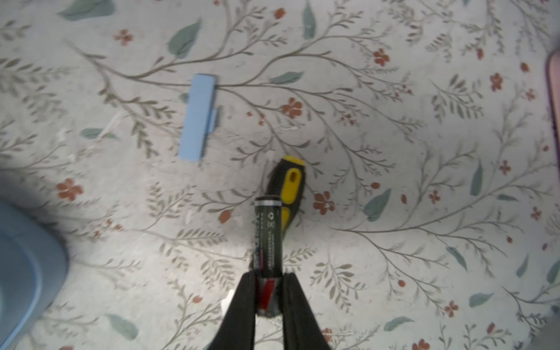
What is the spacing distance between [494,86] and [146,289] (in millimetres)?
357

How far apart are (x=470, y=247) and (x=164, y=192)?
286 mm

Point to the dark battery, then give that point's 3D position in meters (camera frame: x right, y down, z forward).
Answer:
(267, 234), at (-0.002, 0.028, 0.095)

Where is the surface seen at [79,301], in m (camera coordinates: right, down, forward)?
(-0.132, 0.084, 0.135)

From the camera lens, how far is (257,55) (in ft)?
0.502

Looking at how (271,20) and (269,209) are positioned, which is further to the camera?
(271,20)

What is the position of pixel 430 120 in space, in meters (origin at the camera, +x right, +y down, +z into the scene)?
(0.150, -0.045, 0.184)

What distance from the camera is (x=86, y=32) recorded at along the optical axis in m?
0.132

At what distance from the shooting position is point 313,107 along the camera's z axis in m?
0.162

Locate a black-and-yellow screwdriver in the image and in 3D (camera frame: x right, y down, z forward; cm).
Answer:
(289, 185), at (1.2, 0.9, 13.3)

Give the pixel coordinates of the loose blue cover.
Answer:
(198, 117)

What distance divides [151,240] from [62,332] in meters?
0.079

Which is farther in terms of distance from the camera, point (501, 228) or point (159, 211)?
point (501, 228)

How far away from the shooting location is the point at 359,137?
17.1 cm

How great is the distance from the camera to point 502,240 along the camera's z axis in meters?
0.202

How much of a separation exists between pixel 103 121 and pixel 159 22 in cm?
7.6

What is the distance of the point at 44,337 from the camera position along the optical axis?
0.131 metres

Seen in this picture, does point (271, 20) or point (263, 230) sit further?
point (271, 20)

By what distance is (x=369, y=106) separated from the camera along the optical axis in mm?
172

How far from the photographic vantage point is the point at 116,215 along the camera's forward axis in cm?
13.8
